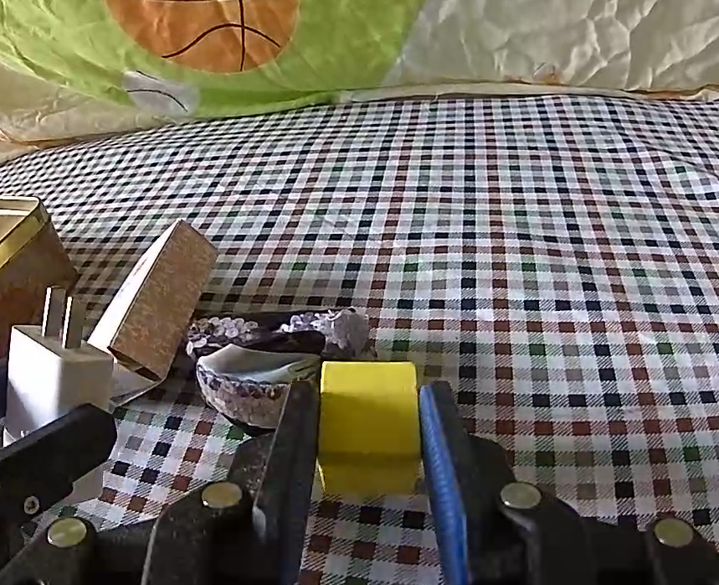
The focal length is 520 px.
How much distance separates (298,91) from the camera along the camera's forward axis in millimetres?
385

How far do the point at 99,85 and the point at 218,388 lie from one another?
366mm

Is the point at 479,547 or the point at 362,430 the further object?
the point at 362,430

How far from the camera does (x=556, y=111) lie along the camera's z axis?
345mm

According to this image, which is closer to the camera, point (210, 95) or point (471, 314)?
point (471, 314)

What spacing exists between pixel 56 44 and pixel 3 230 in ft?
0.628

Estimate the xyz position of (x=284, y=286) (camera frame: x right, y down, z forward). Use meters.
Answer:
(-0.035, -0.003, 0.241)

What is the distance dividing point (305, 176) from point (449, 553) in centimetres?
27.6

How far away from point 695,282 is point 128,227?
32.2cm

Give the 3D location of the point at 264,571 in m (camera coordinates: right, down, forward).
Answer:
(-0.014, 0.042, 0.068)

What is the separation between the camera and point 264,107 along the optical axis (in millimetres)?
403

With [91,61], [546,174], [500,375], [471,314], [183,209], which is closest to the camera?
[500,375]

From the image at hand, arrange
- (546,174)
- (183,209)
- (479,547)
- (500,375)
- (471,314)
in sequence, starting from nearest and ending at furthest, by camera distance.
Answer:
1. (479,547)
2. (500,375)
3. (471,314)
4. (546,174)
5. (183,209)

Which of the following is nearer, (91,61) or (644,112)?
(644,112)

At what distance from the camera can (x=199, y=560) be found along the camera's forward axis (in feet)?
0.211

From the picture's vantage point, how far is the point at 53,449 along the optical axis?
110 mm

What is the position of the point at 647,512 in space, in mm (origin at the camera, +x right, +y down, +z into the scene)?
(90, 70, 133)

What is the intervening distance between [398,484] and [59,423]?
89 mm

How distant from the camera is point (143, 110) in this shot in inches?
16.15

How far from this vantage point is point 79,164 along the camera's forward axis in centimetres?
40.0

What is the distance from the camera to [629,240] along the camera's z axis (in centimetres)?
23.2

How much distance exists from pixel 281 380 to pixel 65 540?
0.301 ft

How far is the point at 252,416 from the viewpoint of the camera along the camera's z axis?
15.6cm
